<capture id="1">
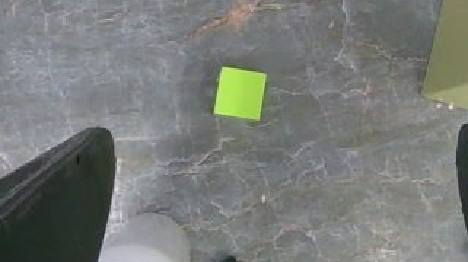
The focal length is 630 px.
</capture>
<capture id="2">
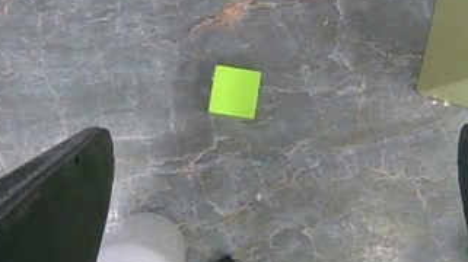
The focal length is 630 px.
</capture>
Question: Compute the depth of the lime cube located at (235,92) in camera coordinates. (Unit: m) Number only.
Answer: 0.328

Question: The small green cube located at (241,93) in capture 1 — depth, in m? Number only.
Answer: 0.329

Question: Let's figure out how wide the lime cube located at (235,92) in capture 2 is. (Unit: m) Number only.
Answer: 0.026

